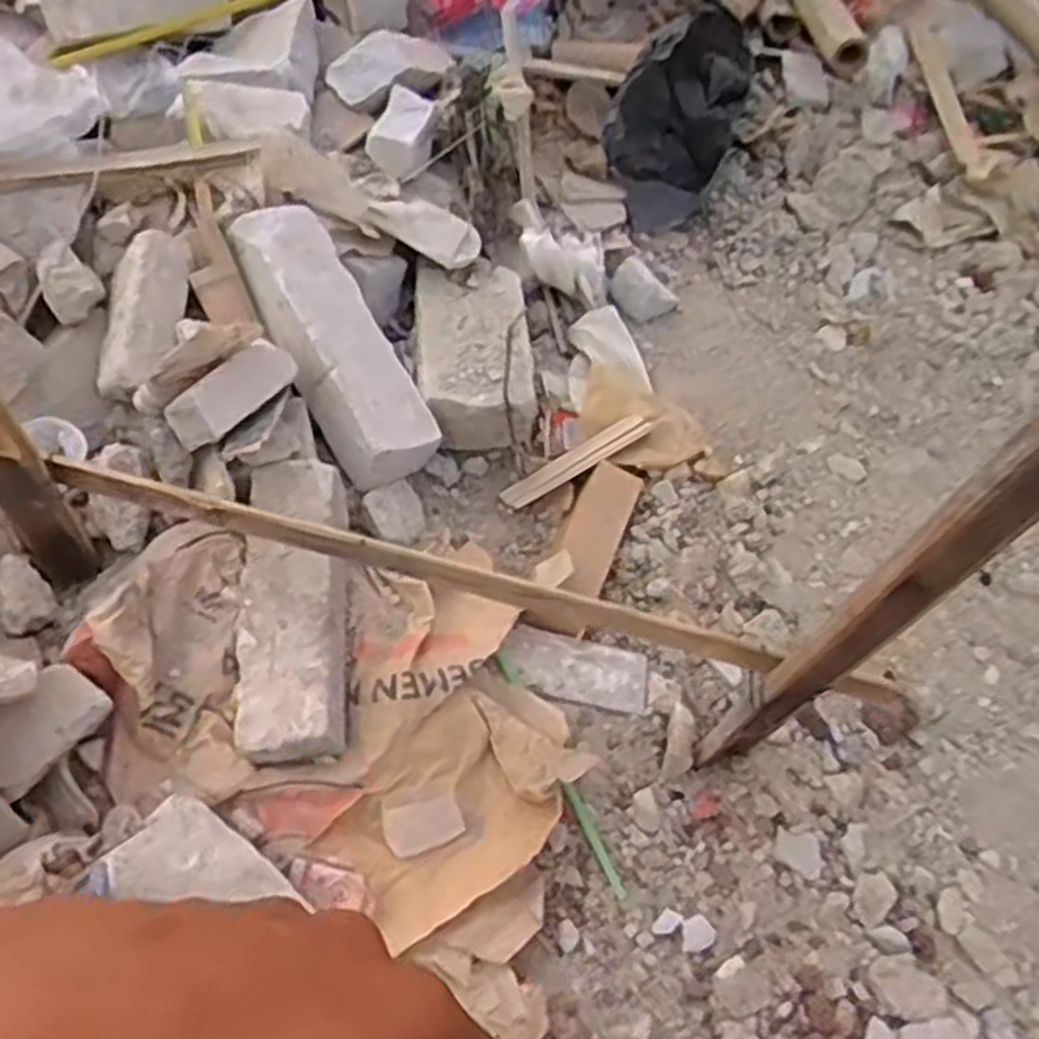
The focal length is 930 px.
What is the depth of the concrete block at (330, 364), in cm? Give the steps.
Edge pixels: (249, 211), (404, 478)
Real size ≈ 30.9 cm
Apparent size = √((404 - 249)² + (478 - 211)²) = 309 px
Depth = focal length · real size / apparent size = 930 · 30.9 / 309 = 93.0 cm
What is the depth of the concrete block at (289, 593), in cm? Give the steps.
Edge pixels: (291, 460), (291, 762)
Real size ≈ 26.3 cm
Apparent size = 762 - 460 = 302 px
Depth = focal length · real size / apparent size = 930 · 26.3 / 302 = 81.0 cm
